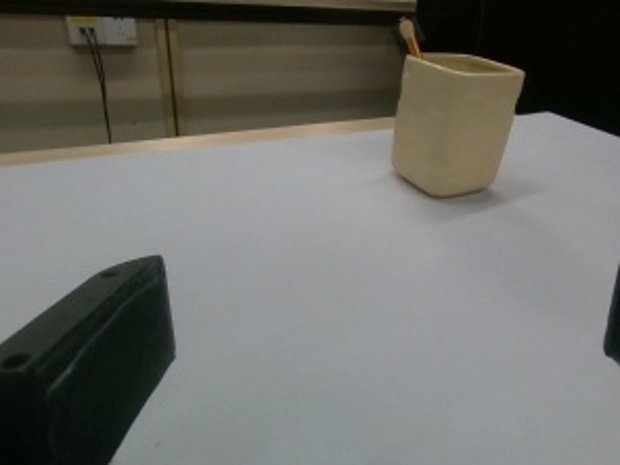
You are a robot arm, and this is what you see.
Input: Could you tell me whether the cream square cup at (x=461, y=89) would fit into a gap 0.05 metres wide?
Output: No.
